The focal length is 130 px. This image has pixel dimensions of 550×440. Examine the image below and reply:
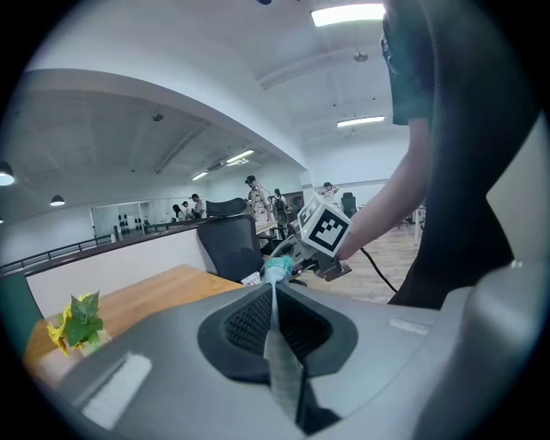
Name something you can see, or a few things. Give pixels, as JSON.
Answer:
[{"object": "pale fabric", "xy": [278, 347]}]

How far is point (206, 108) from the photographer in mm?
990

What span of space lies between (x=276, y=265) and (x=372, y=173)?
14.737ft

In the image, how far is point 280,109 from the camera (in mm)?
2423

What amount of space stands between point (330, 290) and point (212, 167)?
5307mm

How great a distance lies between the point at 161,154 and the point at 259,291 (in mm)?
5109

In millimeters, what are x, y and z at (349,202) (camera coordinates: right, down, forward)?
(2242, -506, 3576)

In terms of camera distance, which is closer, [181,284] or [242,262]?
[181,284]

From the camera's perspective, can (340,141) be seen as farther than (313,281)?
Yes

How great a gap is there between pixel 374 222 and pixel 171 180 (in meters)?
6.417

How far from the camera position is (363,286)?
128.8 centimetres

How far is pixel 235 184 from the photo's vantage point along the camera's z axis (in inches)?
197.96

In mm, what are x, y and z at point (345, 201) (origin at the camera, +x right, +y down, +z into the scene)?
(2125, -535, 3629)

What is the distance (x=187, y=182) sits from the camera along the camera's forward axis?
506.7 cm

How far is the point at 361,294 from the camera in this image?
1.182m

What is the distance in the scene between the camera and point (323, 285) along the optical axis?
1.477 metres

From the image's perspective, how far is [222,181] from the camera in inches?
204.55

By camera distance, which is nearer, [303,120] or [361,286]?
[361,286]
